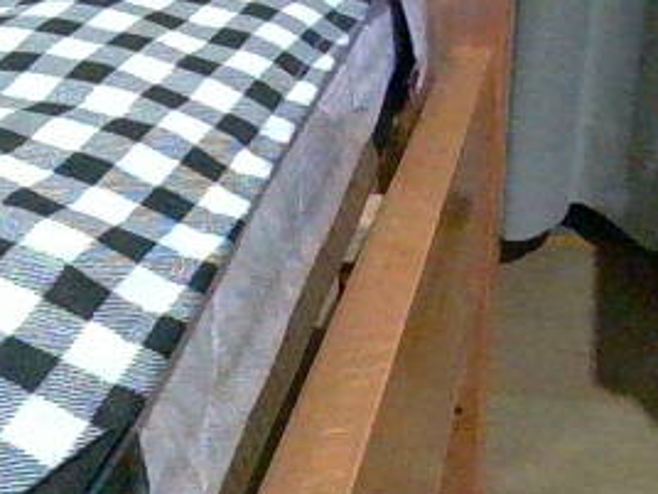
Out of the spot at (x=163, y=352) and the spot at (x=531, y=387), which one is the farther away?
spot at (x=531, y=387)
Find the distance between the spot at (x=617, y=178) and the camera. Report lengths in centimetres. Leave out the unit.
96.4
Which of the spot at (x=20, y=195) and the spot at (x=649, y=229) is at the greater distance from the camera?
spot at (x=649, y=229)
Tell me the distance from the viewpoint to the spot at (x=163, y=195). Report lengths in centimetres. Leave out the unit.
21.1
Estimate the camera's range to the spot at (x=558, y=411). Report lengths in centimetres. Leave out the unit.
84.0
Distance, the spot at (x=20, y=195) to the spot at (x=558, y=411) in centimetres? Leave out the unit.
71.0
